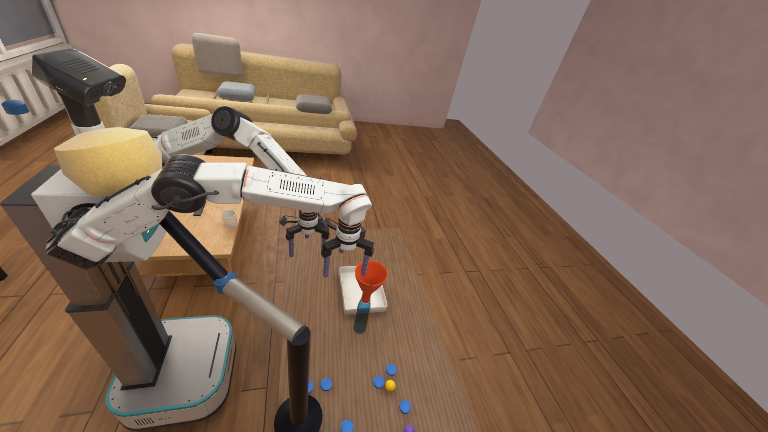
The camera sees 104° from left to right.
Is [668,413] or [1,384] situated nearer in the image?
[1,384]

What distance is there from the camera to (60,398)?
157.1 centimetres

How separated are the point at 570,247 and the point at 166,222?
3.77 meters

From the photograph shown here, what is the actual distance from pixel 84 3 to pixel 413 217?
4836mm

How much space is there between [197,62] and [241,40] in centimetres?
77.7

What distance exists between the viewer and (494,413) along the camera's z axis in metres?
1.87

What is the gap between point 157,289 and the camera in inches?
84.68

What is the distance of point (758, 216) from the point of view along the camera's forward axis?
3.25m

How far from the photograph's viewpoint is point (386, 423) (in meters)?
1.07

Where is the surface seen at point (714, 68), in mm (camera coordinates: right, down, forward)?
(3937, -1757, 3597)

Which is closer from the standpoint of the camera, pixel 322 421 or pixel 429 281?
pixel 322 421

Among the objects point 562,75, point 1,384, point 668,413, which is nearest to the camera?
point 1,384

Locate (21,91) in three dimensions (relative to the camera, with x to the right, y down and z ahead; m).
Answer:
(-3.768, -1.294, 3.139)

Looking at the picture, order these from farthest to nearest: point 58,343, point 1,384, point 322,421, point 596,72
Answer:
point 596,72
point 58,343
point 1,384
point 322,421

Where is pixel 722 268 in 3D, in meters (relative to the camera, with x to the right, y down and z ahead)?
(3.954, 0.613, 3.527)

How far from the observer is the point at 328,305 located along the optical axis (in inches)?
55.60

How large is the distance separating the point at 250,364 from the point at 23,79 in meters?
4.02

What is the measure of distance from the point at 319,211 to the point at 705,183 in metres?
5.02

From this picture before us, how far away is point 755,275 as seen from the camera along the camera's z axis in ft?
10.73

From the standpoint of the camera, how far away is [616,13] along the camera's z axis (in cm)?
471.2

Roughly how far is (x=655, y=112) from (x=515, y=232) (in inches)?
113.21

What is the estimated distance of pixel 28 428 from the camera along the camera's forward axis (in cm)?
145.9
